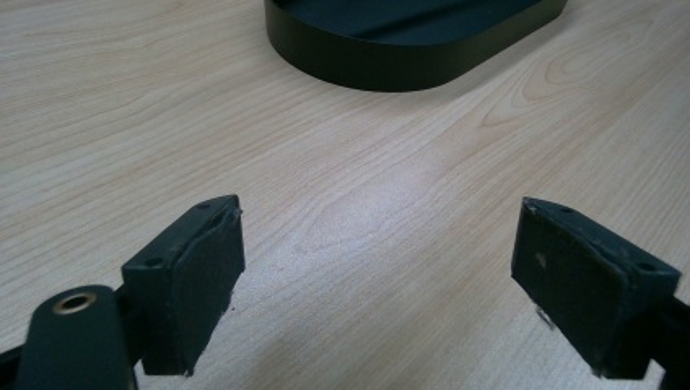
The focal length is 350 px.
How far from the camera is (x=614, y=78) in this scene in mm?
245

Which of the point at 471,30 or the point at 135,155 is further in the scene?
the point at 471,30

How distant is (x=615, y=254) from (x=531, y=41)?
0.256 m

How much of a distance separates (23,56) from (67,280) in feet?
0.533

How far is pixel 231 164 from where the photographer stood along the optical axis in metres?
0.167

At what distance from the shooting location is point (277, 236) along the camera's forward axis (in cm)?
14.6

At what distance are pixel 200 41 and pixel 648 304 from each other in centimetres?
25.5

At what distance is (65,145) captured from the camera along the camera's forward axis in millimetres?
166

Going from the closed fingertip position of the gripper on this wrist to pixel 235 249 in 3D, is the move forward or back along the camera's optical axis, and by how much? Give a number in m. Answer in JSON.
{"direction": "back", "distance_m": 0.021}

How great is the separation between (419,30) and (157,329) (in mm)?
257

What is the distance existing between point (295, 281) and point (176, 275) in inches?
2.85

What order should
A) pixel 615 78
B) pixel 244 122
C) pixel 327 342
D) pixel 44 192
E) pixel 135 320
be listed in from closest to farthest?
pixel 135 320, pixel 327 342, pixel 44 192, pixel 244 122, pixel 615 78

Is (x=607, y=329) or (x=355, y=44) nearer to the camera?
(x=607, y=329)

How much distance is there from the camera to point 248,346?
0.391ft

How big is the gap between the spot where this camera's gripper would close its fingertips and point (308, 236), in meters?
0.043

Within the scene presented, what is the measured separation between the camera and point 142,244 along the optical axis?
13.8 centimetres

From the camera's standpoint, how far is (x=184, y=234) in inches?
2.90

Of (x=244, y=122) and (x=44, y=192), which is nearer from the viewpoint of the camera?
(x=44, y=192)

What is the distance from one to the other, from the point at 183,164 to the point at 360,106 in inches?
3.91

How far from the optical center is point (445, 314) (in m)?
0.132

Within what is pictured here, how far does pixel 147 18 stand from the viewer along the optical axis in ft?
0.797

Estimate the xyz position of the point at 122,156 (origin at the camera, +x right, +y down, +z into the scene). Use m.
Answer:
(-0.104, -0.018, 0.165)

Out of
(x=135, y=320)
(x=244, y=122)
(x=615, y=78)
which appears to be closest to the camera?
(x=135, y=320)

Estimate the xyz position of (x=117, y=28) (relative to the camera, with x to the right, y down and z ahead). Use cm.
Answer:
(-15.1, -11.1, 23.2)

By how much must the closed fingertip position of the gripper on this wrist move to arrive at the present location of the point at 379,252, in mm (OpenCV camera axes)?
(5, 16, 32)

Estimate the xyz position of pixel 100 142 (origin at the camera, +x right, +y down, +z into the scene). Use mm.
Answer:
(-118, -26, 169)

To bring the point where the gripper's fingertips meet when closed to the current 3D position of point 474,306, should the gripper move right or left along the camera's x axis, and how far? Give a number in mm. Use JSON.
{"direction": "right", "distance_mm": 40}
